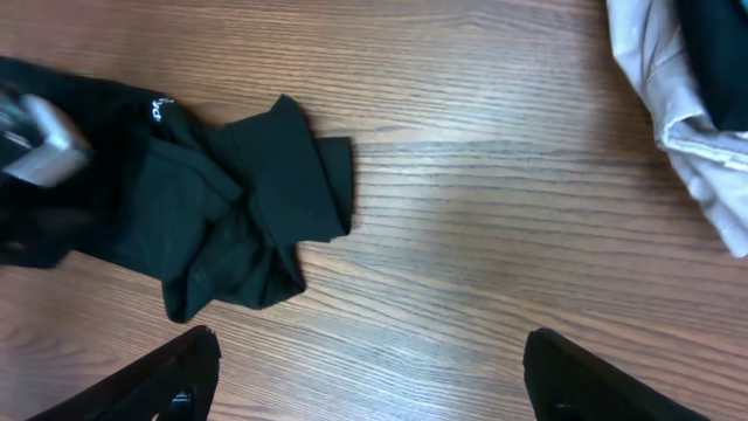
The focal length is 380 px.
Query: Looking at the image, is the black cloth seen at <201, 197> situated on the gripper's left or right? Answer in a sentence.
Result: Relative to the gripper, the black cloth seen at <201, 197> is on the left.
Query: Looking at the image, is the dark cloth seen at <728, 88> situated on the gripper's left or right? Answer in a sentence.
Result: Relative to the gripper, the dark cloth seen at <728, 88> is on the right.
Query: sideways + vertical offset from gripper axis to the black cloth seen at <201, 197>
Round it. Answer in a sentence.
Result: The sideways and vertical offset from the gripper's axis to the black cloth seen at <201, 197> is 15 cm to the left and 6 cm down.
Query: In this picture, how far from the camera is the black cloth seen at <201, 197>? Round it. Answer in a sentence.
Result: The depth at the black cloth seen at <201, 197> is 33 cm.
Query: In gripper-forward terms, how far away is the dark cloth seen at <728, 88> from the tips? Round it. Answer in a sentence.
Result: Measured along the approach axis, the fingertips are short of the dark cloth seen at <728, 88> by 11 cm.
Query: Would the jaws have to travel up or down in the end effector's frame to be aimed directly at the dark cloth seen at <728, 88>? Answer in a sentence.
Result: In the tool frame, the vertical direction toward the dark cloth seen at <728, 88> is up.
